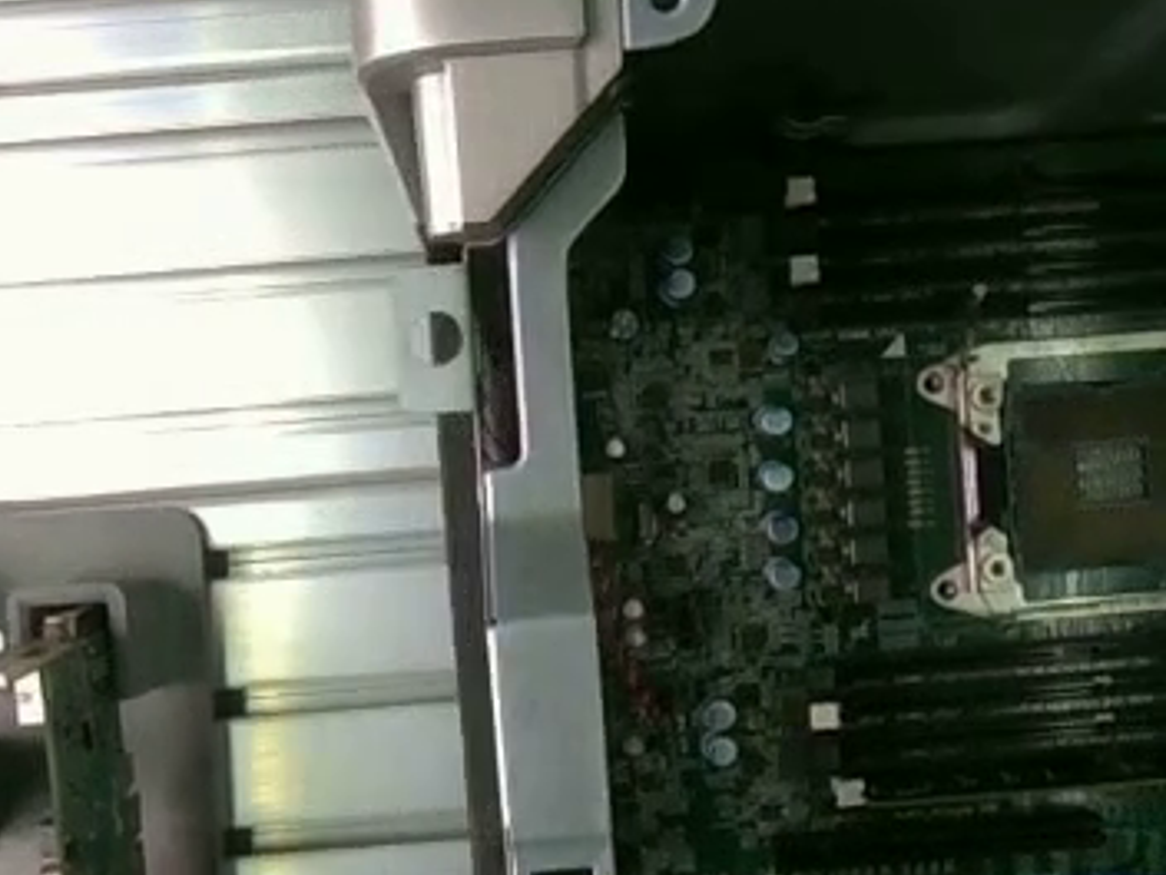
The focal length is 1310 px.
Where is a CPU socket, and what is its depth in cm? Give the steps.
Location: (1111, 459)
Edge pixels: (1088, 339), (1106, 607)
Span in the image = sqrt((1106 - 1088)^2 + (607 - 339)^2) = 269 px
Physical span ≈ 7.3 cm
Depth = focal length * physical span / span in the image = 1310 * 7.3 / 269 = 35.6 cm
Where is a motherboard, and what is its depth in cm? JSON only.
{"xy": [1104, 525], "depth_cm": 35.3}
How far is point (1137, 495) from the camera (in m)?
0.35
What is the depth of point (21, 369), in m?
0.37
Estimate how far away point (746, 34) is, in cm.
23.1
